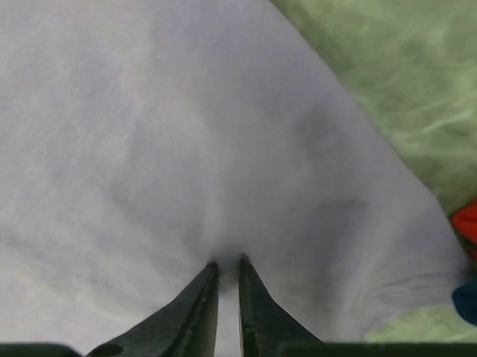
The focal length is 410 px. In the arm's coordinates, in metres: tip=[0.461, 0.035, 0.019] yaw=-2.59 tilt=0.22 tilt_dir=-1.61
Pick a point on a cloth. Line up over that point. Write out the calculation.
Cloth: at (111, 131)
Spot straight below the gripper: (226, 267)
Gap right in the image: about -0.030 m
Gap up in the image: about 0.058 m
Image right, in the arm's axes = (cos(yaw), sin(yaw)) = (cos(-2.59), sin(-2.59)) = (-0.852, -0.524)
Image up, in the arm's axes = (-sin(yaw), cos(yaw)) = (0.524, -0.852)
Move = gap right * image right + gap up * image up = -0.030 * (-0.852, -0.524) + 0.058 * (0.524, -0.852) = (0.056, -0.034) m
New position = tip + move = (0.461, 0.035) + (0.056, -0.034) = (0.517, 0.001) m
Length of the move = sqrt(0.056^2 + (-0.034)^2) = 0.066 m
Lined up before moving (within 0.02 m)? 0.066 >= 0.02, so no
